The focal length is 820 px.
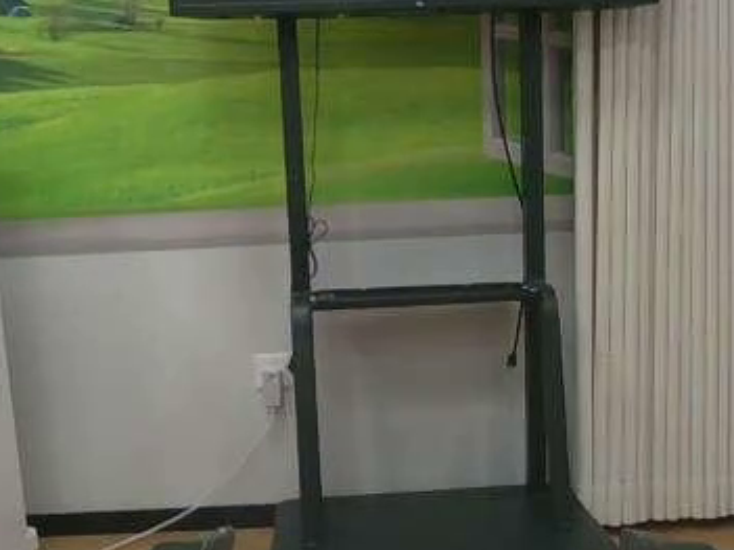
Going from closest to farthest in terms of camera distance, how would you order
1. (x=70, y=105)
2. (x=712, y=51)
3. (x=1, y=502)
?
(x=1, y=502), (x=712, y=51), (x=70, y=105)

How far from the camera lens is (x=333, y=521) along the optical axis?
1767 millimetres

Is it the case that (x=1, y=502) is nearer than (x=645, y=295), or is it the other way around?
(x=1, y=502)

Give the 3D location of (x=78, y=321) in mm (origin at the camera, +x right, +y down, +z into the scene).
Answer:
(-678, 111, 1939)

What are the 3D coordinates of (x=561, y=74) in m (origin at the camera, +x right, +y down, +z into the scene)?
(0.437, -0.448, 1.878)

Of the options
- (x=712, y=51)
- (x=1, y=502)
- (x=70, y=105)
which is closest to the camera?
(x=1, y=502)

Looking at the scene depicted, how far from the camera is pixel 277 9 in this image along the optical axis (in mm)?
1637

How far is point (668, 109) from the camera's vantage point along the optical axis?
1758 millimetres

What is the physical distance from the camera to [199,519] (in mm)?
1954

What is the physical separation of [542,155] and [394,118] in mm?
348

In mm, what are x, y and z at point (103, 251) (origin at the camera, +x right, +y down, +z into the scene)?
(-609, -50, 1923)

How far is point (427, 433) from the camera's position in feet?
6.458

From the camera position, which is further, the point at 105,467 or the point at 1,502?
the point at 105,467

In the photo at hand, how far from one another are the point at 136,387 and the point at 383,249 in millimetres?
674

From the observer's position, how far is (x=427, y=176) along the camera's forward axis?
6.278ft

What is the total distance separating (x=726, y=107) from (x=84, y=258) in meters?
1.462

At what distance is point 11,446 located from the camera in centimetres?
168.5

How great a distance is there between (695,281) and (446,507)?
29.38 inches

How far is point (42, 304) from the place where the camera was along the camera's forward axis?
1.934m

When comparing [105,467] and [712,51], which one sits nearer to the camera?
[712,51]

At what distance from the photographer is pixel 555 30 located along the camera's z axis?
6.122 feet

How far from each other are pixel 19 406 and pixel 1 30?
856 mm

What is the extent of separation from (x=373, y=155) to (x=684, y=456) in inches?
38.98
